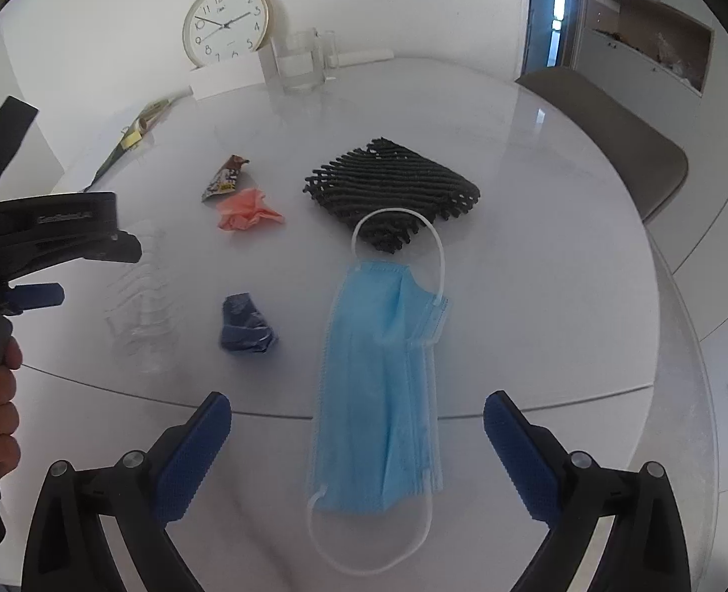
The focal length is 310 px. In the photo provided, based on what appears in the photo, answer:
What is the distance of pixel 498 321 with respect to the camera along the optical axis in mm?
200

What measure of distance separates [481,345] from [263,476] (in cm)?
16.0

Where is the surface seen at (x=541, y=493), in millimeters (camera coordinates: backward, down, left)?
(-62, 53, -49)

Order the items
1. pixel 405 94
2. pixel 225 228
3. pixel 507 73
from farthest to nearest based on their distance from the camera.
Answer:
pixel 507 73 > pixel 405 94 > pixel 225 228

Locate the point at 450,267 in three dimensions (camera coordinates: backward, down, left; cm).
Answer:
(-22.7, -2.2, -6.5)

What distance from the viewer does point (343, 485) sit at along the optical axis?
0.138 m

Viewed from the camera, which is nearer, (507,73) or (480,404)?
(480,404)

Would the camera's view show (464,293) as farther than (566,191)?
No

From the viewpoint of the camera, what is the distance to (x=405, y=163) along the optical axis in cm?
26.0

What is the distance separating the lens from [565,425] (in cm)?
15.5

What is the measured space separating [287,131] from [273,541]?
1.462ft

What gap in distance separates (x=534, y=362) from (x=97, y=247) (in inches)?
10.61

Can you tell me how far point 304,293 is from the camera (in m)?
0.224

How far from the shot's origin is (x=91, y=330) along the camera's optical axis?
0.728 feet

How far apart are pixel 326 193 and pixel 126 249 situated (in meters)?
0.166

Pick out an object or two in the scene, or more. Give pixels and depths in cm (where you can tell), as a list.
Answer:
- bottle (141, 304): 23.2 cm
- grey chair (622, 144)
- brown snack wrapper (224, 178): 29.1 cm
- blue face mask (383, 394): 14.3 cm
- wall clock (224, 23)
- pink crumpled paper (250, 209): 25.5 cm

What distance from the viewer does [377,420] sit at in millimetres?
141

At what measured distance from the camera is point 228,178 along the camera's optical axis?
0.291 metres
